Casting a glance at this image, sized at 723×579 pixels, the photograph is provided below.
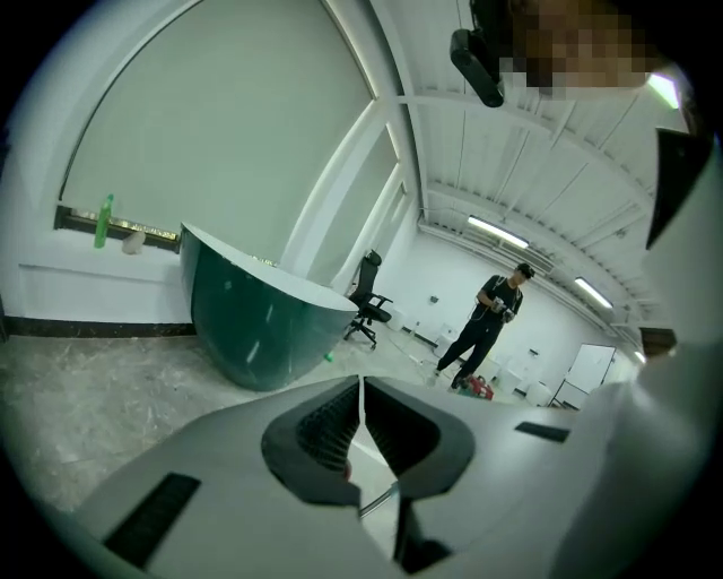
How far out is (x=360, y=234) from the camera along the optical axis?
233.1 cm

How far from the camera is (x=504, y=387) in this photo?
269.1cm

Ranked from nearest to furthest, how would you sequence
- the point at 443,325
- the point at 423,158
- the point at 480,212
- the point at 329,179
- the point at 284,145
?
1. the point at 284,145
2. the point at 329,179
3. the point at 423,158
4. the point at 480,212
5. the point at 443,325

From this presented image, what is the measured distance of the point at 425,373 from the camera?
6.799 ft

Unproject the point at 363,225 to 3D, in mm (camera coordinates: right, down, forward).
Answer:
(69, -934, 2282)

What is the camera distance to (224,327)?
479 millimetres

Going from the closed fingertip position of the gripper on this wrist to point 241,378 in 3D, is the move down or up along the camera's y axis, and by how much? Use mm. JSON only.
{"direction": "down", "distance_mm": 345}

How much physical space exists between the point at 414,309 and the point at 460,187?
2.872 meters

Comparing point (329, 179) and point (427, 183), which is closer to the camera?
point (329, 179)

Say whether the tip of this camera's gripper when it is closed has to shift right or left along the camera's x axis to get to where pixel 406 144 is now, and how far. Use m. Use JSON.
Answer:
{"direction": "right", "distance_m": 0.661}

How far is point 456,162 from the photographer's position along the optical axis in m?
1.967

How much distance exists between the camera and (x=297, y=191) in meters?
1.247

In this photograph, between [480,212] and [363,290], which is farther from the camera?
[480,212]

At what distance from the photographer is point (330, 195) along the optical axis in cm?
135.8

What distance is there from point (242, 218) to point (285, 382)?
1093mm

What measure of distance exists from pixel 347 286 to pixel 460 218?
118.16 inches

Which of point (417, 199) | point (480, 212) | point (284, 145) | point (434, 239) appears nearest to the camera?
point (284, 145)

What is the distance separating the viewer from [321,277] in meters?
2.092

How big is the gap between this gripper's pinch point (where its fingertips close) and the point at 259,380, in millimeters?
833

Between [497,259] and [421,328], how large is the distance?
7.957 ft

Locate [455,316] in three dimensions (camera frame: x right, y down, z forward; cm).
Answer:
(235.7, 57.1, 377.0)

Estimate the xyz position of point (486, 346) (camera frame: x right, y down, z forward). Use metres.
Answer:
(1.572, 0.665, 1.753)

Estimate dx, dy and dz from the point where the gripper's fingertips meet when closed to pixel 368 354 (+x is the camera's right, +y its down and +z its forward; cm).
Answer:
(11.8, 68.1, 183.4)

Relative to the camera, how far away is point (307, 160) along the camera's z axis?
3.780 feet

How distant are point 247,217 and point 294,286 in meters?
0.625

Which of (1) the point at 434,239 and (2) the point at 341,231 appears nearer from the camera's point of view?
(2) the point at 341,231

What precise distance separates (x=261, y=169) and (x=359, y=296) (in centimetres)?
165.5
